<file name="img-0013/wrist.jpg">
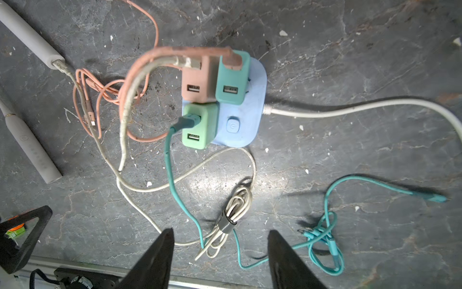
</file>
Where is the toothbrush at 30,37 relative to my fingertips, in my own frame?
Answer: 28.6 cm left, 11.4 cm up and 21.4 cm forward, relative to the hand.
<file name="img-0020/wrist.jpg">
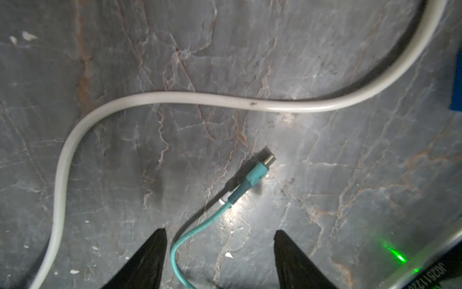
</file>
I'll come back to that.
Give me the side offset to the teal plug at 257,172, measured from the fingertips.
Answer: Probably 2.1 cm right.
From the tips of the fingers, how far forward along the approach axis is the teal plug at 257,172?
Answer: About 2.0 cm, forward only.
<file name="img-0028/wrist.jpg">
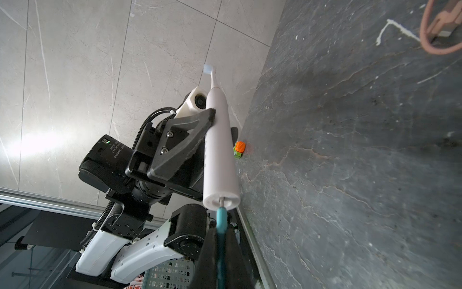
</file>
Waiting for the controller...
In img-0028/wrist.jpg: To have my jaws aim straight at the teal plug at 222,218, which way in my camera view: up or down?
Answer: Up, toward the teal plug at 222,218.
